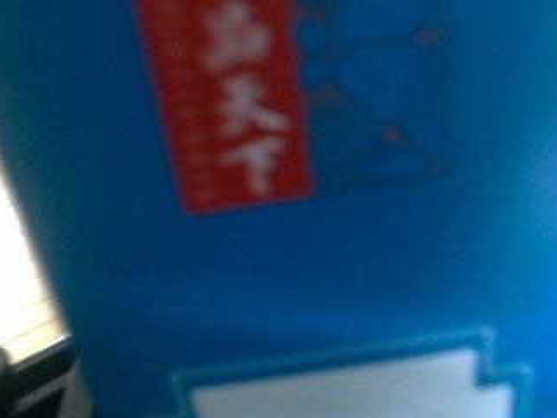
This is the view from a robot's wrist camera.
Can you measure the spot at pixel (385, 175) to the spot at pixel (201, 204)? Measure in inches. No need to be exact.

Between the spot at pixel (385, 175) and the spot at pixel (201, 204), the distance is 1 inch.

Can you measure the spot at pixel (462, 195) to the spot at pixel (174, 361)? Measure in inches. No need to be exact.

Between the spot at pixel (462, 195) and the spot at pixel (174, 361), the distance is 2 inches.

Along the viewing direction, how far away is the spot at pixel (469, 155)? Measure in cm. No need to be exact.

The camera sees the spot at pixel (469, 155) at a depth of 5 centimeters.

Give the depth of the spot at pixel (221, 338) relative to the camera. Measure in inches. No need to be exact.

The spot at pixel (221, 338) lies at roughly 2 inches from the camera.

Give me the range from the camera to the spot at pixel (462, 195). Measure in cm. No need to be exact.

Along the camera's viewing axis, the spot at pixel (462, 195) is 5 centimeters out.

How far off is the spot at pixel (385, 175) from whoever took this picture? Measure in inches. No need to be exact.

The camera sees the spot at pixel (385, 175) at a depth of 2 inches.

